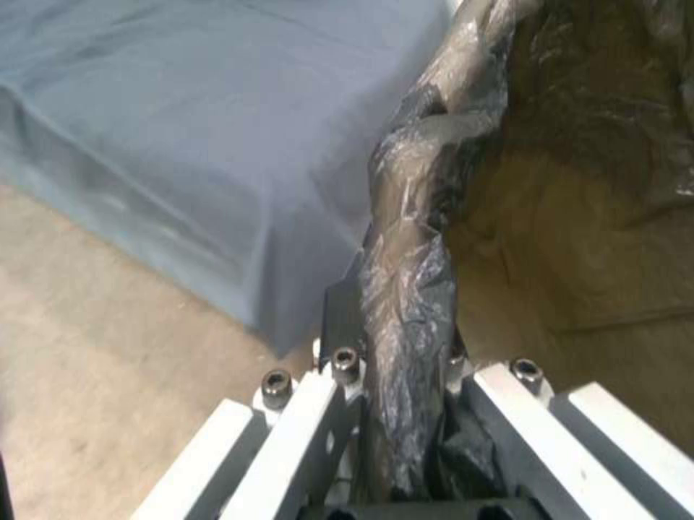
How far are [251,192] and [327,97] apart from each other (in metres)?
0.17

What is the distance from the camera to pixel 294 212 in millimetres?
401

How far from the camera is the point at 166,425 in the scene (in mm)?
544

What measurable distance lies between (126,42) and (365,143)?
44.3cm

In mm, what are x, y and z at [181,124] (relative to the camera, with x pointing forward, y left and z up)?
(449, 208, 135)

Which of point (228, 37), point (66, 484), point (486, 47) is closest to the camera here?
point (486, 47)

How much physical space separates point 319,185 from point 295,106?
0.10 m

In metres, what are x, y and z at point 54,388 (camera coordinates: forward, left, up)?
(0.578, 0.477, -0.151)

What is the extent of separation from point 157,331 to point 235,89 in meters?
0.37

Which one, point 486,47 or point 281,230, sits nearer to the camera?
point 486,47

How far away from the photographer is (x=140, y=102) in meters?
0.48

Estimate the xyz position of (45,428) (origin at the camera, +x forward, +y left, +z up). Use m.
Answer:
(0.540, 0.458, -0.188)

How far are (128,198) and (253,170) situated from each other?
0.20m

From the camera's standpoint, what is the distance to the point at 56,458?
0.52 metres

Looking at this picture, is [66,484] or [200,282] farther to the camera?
[200,282]

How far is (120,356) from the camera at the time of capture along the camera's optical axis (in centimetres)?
61.5

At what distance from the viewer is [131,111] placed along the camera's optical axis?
46.7 centimetres

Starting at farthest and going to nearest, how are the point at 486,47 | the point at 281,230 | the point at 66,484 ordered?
the point at 66,484
the point at 281,230
the point at 486,47

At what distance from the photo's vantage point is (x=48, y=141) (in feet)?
1.46

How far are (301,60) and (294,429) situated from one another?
0.56 meters

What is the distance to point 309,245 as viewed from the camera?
42.2 cm

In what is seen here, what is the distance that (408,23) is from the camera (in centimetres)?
68.5

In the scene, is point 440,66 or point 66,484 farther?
point 66,484
